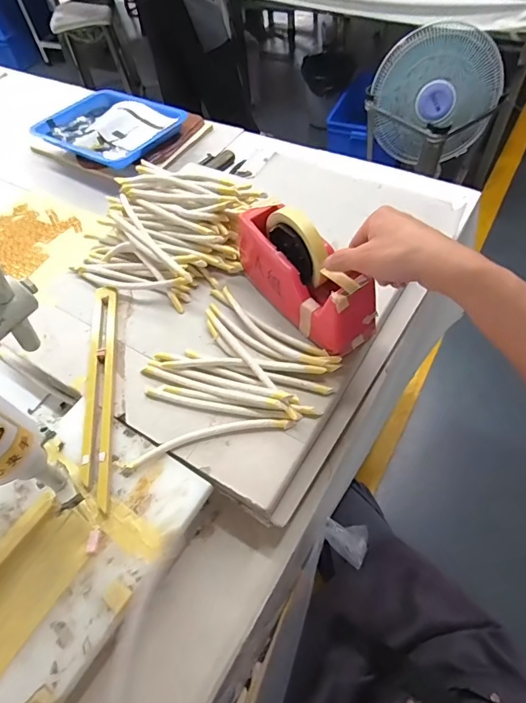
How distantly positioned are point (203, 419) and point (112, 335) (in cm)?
17.8

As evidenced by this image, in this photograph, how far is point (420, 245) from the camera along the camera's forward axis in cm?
37.1

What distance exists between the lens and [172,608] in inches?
17.28

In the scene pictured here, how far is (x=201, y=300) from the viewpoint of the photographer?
0.58m

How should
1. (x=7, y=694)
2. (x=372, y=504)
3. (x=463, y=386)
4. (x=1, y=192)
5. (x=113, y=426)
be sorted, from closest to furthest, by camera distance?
(x=7, y=694)
(x=113, y=426)
(x=372, y=504)
(x=1, y=192)
(x=463, y=386)

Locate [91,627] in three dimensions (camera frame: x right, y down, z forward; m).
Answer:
(-0.151, 0.244, 0.376)

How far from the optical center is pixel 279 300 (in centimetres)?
53.1

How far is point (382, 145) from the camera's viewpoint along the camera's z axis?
1.50 m

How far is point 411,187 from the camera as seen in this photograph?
2.317ft

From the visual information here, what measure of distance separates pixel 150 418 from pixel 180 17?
1676 millimetres

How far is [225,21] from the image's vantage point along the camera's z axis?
1668 mm

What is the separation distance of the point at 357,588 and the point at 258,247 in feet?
1.68

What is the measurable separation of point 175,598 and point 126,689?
0.08 metres

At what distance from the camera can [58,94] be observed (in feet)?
3.62

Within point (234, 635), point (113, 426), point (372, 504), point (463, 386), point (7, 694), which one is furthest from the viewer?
point (463, 386)

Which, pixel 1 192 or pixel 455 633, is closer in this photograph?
pixel 455 633

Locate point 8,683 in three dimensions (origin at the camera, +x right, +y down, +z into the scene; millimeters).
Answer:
(-216, 281, 360)

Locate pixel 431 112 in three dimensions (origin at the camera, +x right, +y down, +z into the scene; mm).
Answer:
(548, -779, 1375)

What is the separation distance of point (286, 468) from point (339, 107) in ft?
5.89

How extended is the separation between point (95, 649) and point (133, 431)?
20.2 cm

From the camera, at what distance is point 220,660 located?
416 mm

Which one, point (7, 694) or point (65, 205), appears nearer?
point (7, 694)
